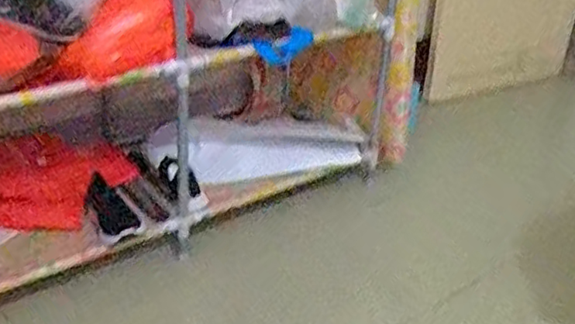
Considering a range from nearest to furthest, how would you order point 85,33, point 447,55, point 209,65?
1. point 85,33
2. point 209,65
3. point 447,55

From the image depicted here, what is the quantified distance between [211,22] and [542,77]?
1.60 meters

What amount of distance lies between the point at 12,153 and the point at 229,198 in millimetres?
514

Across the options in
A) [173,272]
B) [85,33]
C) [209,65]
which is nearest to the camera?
[85,33]

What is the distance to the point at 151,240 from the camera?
54.71 inches

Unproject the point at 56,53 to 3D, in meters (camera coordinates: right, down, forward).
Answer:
(-0.433, -0.203, 1.145)

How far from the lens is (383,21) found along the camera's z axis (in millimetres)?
1573

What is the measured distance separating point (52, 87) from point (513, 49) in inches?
69.76

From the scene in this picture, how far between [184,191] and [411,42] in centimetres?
71.4

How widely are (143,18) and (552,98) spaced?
186.6cm

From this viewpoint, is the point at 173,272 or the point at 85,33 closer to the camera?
the point at 85,33

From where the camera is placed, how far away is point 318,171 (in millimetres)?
1662

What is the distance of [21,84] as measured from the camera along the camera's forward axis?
1151 millimetres

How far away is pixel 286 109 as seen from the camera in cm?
191.3

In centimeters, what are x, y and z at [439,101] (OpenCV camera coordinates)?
(58.7, -23.5, 235.6)

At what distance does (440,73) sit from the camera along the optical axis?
2.33 m

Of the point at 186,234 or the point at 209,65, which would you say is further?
the point at 186,234

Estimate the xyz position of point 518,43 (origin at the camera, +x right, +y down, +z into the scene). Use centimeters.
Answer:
(86.6, -44.5, 228.7)

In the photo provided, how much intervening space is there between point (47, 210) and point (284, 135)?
2.157ft

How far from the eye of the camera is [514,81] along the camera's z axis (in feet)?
7.81

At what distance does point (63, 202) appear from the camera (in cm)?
157.5

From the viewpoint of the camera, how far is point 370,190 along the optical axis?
5.727 feet

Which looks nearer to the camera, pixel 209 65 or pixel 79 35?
pixel 79 35
